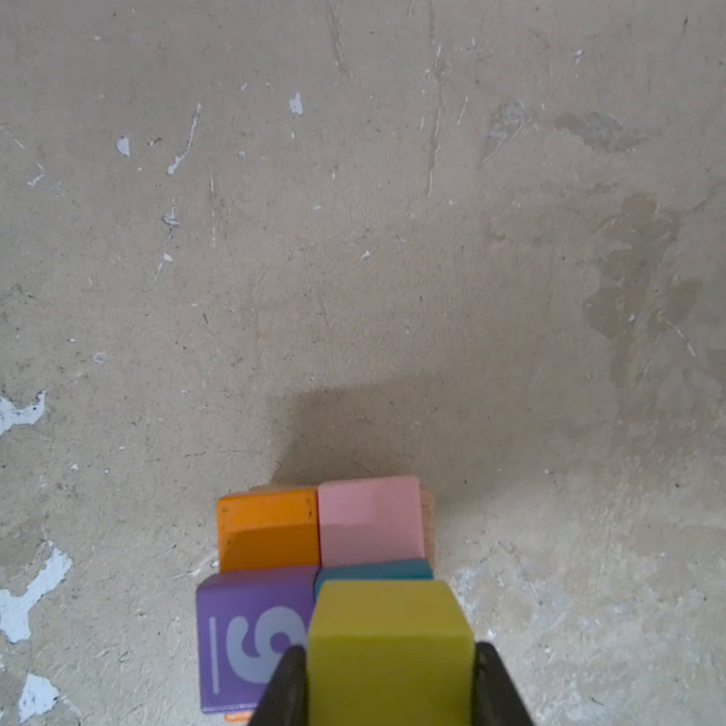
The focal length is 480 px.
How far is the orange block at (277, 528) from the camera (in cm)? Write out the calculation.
Physical size ~ 2.9 cm
Edges: (217, 533), (318, 526)
Size in the image = sqrt((318 - 217)**2 + (533 - 526)**2) = 101 px
Distance = focal length * physical size / size in the image = 480 * 2.9 / 101 = 13.8 cm
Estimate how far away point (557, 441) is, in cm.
18.5
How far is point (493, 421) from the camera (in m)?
0.186
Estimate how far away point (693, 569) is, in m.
0.181
